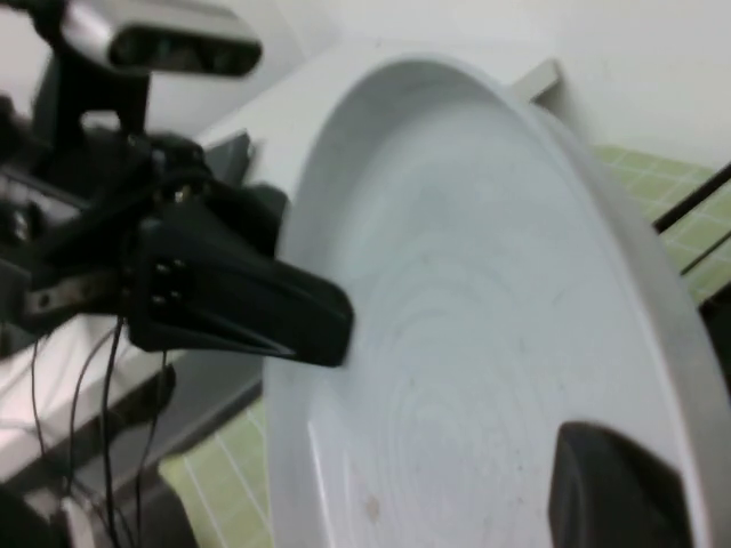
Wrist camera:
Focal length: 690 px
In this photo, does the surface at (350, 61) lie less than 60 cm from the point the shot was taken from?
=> No
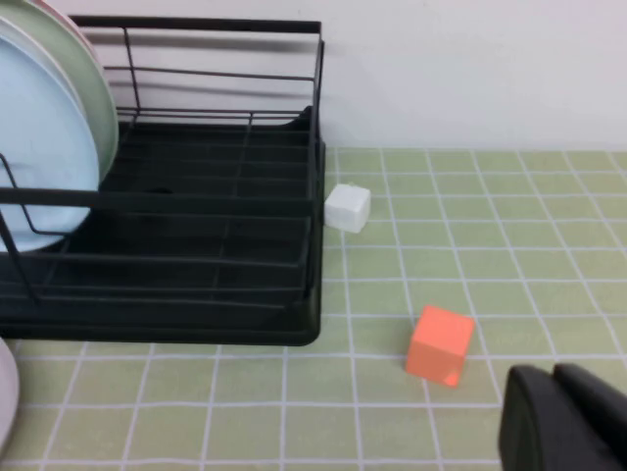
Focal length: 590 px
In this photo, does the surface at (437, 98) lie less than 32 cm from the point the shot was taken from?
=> No
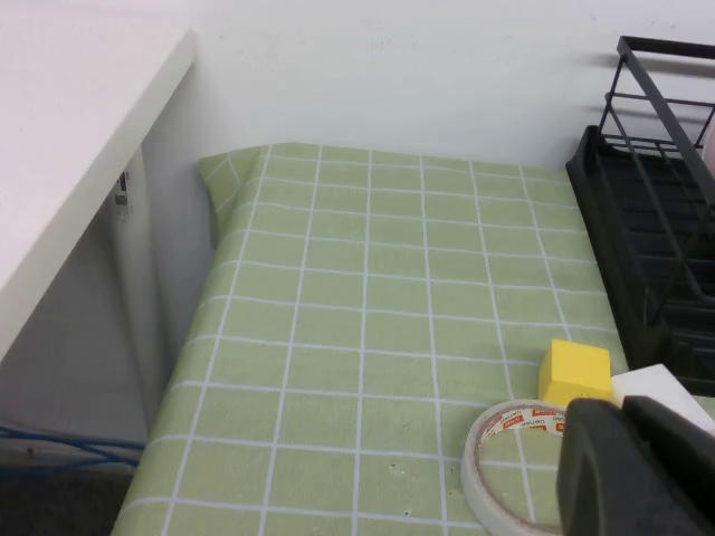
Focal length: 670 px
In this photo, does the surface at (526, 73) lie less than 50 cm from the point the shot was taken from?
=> No
